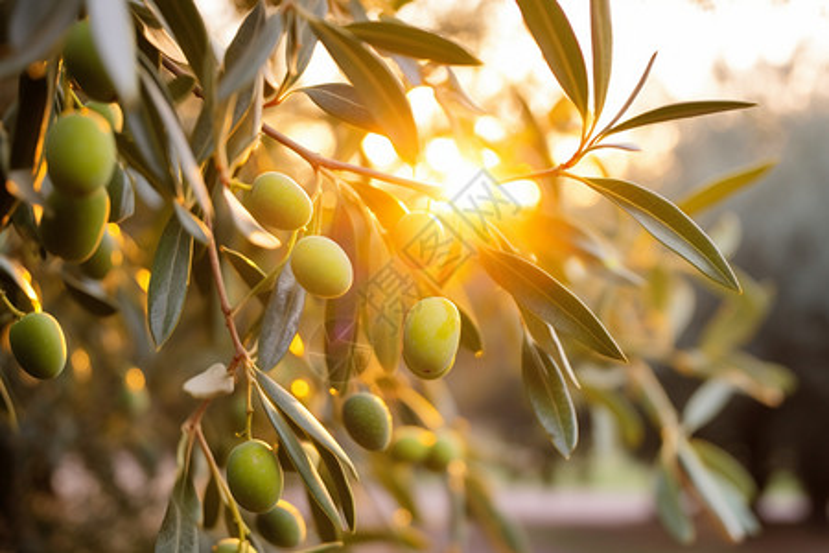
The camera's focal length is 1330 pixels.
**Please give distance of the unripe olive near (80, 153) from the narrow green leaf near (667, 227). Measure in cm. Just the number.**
18.2

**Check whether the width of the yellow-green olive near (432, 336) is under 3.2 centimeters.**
yep

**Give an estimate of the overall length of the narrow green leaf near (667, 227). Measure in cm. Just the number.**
5.8

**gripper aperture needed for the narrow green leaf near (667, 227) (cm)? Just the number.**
1.1

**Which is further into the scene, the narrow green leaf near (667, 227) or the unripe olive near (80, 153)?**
narrow green leaf

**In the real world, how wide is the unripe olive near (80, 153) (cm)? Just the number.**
1.9

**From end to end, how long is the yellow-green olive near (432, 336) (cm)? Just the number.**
2.4

